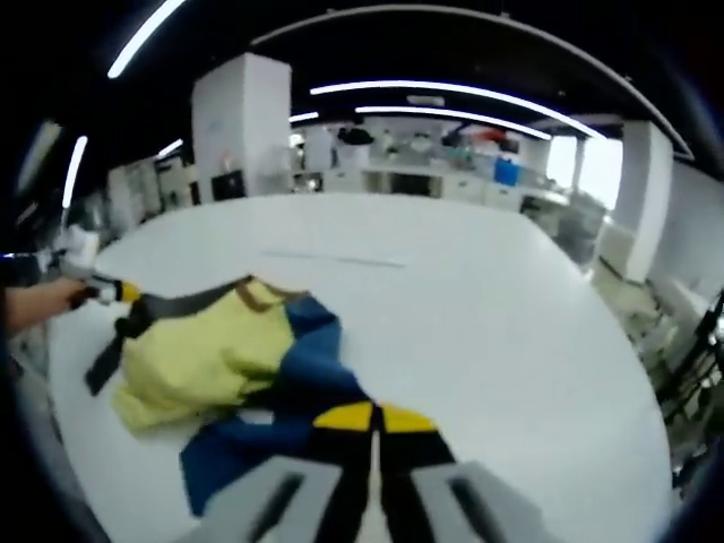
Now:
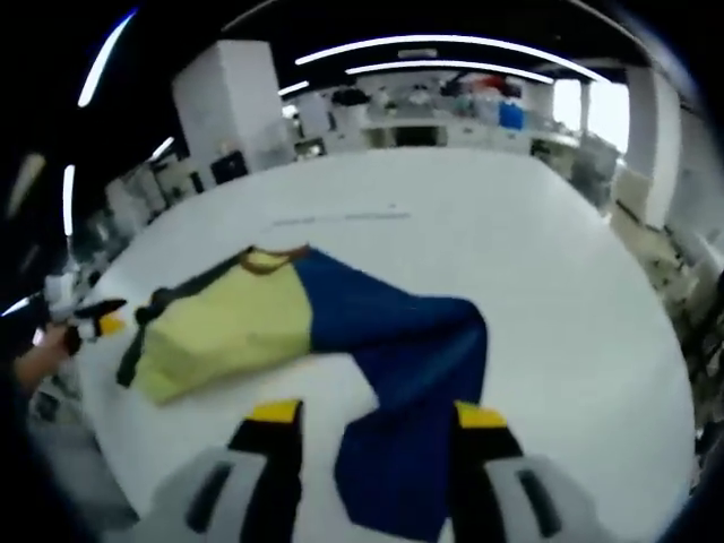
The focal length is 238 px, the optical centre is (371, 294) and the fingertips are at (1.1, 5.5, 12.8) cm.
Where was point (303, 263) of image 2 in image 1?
[295, 300]
